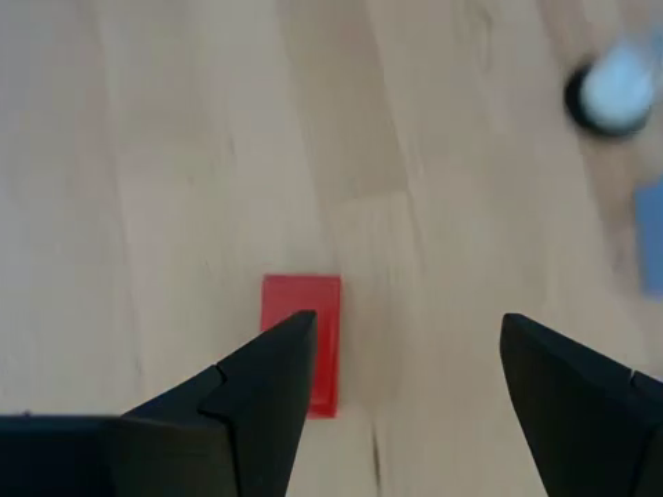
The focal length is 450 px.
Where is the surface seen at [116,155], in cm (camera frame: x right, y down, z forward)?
(-10.7, -4.7, 23.3)

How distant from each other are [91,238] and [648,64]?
0.938ft

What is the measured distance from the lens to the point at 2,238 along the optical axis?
0.227 metres

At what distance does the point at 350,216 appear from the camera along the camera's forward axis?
223mm

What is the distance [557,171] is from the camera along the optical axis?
0.735 feet

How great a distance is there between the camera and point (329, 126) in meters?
0.232

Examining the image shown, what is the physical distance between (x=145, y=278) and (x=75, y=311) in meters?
0.036

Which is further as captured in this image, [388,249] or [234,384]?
[388,249]

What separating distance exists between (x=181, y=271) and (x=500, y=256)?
15.7 cm

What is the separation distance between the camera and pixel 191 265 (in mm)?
222

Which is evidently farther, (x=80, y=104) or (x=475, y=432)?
(x=80, y=104)

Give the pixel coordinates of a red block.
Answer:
[329, 354]

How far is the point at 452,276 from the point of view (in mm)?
216

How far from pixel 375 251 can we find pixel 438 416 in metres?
0.083

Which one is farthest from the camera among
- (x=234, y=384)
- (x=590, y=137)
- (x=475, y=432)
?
(x=590, y=137)

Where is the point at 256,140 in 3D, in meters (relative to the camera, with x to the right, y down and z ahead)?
(-0.038, -0.055, 0.232)

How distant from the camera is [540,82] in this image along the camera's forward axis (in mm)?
233

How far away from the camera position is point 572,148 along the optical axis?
226 mm
